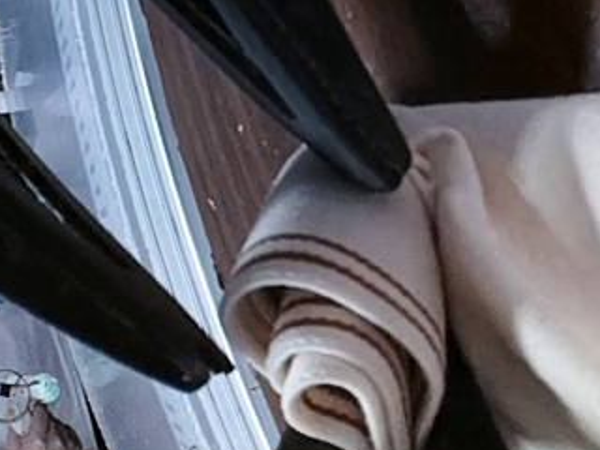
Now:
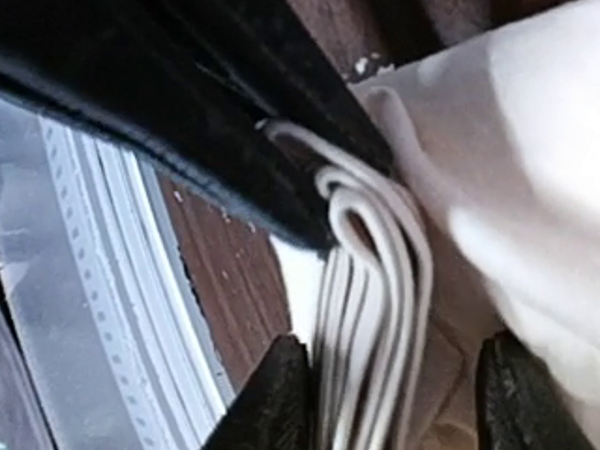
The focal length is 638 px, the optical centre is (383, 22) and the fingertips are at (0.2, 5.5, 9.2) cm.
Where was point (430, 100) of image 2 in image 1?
[508, 160]
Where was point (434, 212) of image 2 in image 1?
[495, 302]
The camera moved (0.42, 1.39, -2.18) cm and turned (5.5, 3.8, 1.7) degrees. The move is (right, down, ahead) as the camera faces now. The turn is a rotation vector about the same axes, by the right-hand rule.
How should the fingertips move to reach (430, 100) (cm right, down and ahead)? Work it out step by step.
Match in image 1: (508, 160)
Lens distortion: small
With the camera's turn undone = (508, 160) rotated by (-5.5, -3.8, -1.7) degrees = (472, 221)
Disparity in y = 221 - 100 = 121 px
Pixels from centre = 221 - 22 = 199 px
Depth = (focal length * move down - pixels from centre * move ahead) / disparity = (638 * 1.39 - 199 * (-2.18)) / 121 = (886.82 - (-433.82)) / 121 = 1320.64 / 121 = 10.9 cm
Right of the camera = (x - centre x) * depth / focal length = (430 - 383) * 10.9 / 638 = 0.8 cm
Down from the camera = (y - centre y) * depth / focal length = (100 - 22) * 10.9 / 638 = 1.3 cm
Offset = (right, down, depth) - fingertips = (0.8, 1.3, 10.9) - (0.2, 5.5, 9.2) = (0.6, -4.2, 1.7) cm
Between the fingers? no
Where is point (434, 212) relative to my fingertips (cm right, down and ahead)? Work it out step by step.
Match in image 1: (495, 302)
Lens distortion: large, but it mostly cancels out here
With the camera's turn undone = (495, 302) rotated by (-5.5, -3.8, -1.7) degrees = (466, 372)
Disparity in y = 372 - 212 = 160 px
Pixels from centre = 372 - 22 = 350 px
Depth = (focal length * move down - pixels from centre * move ahead) / disparity = (638 * 1.39 - 350 * (-2.18)) / 160 = (886.82 - (-763)) / 160 = 1649.82 / 160 = 10.3 cm
Right of the camera = (x - centre x) * depth / focal length = (434 - 383) * 10.3 / 638 = 0.8 cm
Down from the camera = (y - centre y) * depth / focal length = (212 - 22) * 10.3 / 638 = 3.1 cm
Offset = (right, down, depth) - fingertips = (0.8, 3.1, 10.3) - (0.2, 5.5, 9.2) = (0.6, -2.4, 1.1) cm
Between the fingers? no
